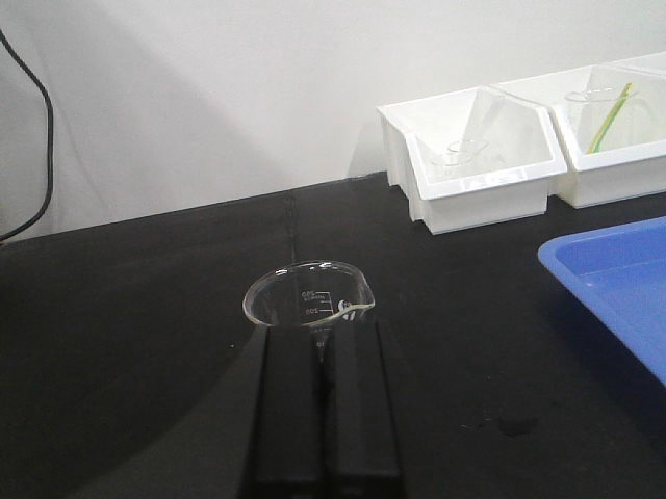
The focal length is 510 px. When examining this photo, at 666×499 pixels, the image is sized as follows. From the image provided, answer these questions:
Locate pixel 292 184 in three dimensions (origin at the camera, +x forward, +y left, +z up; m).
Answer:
(0.821, 0.050, 0.070)

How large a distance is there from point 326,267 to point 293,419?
267 mm

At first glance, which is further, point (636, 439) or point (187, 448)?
point (636, 439)

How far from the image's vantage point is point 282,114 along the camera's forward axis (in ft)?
2.548

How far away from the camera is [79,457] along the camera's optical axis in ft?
1.175

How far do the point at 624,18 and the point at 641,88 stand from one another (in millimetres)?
213

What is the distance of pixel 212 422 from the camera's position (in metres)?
0.078

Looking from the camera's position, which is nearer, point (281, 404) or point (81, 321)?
point (281, 404)

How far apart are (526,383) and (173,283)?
1.270 feet

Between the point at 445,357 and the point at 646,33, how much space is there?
2.197 feet

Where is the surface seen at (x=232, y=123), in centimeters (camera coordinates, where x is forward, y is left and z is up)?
(77.6, 13.9, 15.9)

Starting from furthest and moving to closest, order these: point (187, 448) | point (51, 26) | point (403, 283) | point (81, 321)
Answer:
point (51, 26) → point (81, 321) → point (403, 283) → point (187, 448)

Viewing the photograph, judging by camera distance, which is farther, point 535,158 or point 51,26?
point 51,26

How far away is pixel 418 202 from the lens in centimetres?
58.8

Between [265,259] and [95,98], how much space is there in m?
0.379

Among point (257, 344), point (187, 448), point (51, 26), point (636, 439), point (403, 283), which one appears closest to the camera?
point (187, 448)

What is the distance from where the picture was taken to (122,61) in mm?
734

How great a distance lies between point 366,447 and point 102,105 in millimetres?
784

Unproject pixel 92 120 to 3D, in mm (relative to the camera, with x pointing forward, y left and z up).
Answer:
(760, 343, 160)

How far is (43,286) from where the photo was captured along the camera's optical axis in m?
0.638

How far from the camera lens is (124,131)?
0.770 metres

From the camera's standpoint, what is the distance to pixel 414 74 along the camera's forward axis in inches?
30.27

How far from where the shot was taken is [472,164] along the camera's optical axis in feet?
2.276
